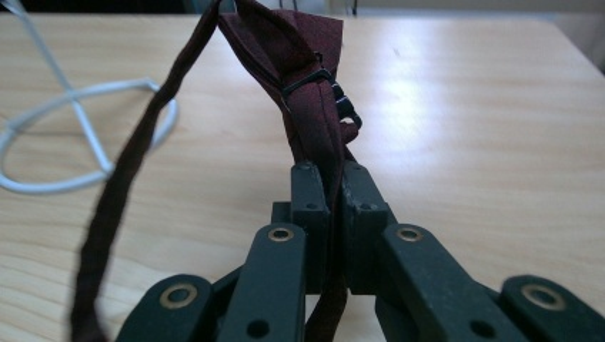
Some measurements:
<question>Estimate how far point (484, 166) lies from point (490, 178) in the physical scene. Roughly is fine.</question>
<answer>11 mm</answer>
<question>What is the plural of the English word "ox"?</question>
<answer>Oxen</answer>
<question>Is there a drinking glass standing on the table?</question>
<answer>No, there is no drinking glass on the table.</answer>
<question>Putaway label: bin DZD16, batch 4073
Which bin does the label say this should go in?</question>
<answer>Bin DZD16</answer>
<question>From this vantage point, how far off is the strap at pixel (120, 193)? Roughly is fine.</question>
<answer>195 mm</answer>
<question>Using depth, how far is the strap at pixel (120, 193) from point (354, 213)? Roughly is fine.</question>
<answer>174 mm</answer>
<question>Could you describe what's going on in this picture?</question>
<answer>A dark gripper is holding a piece of maroon fabric with a thin strap and small black fittings, which looks like a bow tie. Behind it is a light wood-grain tabletop with a looped pale cable on the left.</answer>
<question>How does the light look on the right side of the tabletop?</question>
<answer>Bright, with a soft glare</answer>
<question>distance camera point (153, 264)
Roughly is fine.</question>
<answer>162 mm</answer>
